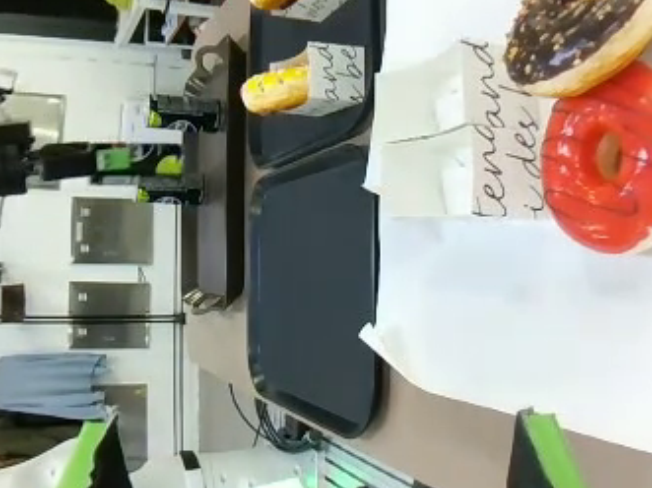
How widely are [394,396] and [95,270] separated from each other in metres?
2.935

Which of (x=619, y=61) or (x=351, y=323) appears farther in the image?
(x=351, y=323)

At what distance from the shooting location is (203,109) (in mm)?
1019

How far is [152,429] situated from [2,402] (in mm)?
735

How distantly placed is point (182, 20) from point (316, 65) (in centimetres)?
199.6

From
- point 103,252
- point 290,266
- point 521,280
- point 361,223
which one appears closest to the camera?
point 521,280

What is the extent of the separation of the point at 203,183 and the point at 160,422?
8.114 ft

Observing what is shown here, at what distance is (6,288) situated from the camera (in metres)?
3.120

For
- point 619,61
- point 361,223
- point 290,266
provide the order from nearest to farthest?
point 619,61
point 361,223
point 290,266

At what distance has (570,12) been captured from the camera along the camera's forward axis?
1.038 feet

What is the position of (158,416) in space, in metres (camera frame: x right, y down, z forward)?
(-0.803, 0.836, 3.314)

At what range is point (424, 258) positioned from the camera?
49.2 cm

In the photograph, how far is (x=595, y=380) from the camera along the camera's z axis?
356 mm

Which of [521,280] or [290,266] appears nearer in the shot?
[521,280]

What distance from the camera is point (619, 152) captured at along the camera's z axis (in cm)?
31.4

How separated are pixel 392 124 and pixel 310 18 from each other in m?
0.262

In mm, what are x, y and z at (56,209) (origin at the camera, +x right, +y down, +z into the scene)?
(-1278, -161, 3218)

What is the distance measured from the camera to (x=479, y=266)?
452mm

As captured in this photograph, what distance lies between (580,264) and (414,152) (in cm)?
13.8

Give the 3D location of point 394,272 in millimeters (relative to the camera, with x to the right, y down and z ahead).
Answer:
(50, 21, 510)

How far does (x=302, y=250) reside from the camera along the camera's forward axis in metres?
0.766

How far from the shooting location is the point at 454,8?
0.472 m

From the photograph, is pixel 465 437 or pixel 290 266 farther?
pixel 290 266
